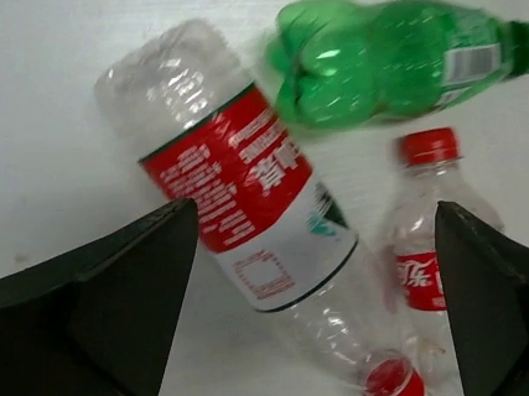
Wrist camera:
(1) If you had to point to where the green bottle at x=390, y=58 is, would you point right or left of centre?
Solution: right
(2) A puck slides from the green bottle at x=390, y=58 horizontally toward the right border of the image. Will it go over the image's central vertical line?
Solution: no
